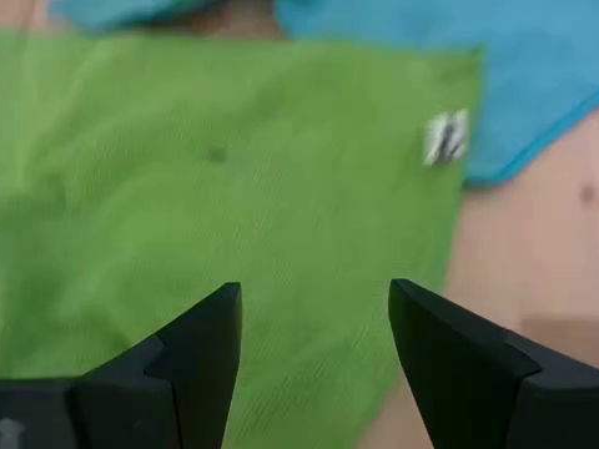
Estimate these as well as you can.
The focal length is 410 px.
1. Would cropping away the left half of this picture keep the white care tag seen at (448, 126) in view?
yes
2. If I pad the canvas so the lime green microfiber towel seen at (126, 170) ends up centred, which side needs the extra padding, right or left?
left
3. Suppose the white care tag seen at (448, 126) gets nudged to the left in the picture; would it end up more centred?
yes
